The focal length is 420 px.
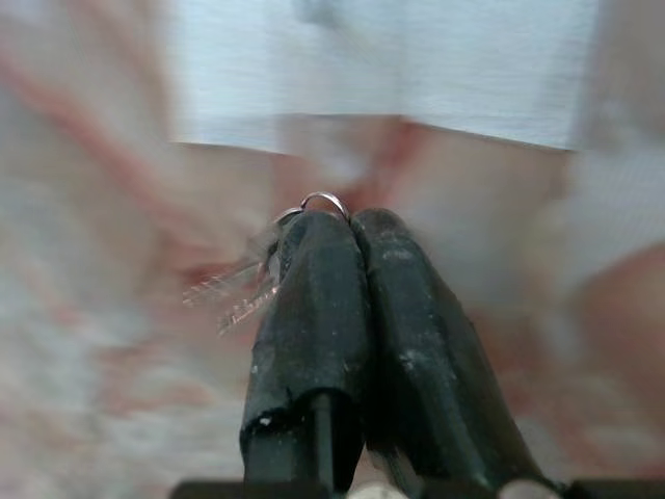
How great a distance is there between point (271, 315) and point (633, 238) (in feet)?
0.28

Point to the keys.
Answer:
(249, 287)

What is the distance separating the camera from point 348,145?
0.11 metres

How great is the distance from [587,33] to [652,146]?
2.7 cm

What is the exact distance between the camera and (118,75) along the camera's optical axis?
0.13 metres

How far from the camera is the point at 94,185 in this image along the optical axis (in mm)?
163

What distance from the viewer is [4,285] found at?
0.24 meters

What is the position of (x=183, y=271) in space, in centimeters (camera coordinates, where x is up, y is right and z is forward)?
(-1.2, -5.9, 16.5)

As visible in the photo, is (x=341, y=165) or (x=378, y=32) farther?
(x=341, y=165)

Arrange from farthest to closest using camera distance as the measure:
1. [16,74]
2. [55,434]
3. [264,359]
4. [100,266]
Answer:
1. [55,434]
2. [100,266]
3. [16,74]
4. [264,359]

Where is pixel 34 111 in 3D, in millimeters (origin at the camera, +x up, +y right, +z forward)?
(49, -111, 156)

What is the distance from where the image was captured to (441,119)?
3.85 inches

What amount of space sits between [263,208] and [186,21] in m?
0.06

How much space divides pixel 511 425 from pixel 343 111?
0.08 meters

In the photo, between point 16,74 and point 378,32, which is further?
point 16,74

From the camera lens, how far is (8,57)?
5.81 inches

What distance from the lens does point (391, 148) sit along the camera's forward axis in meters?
0.11

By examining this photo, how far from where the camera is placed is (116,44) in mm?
125
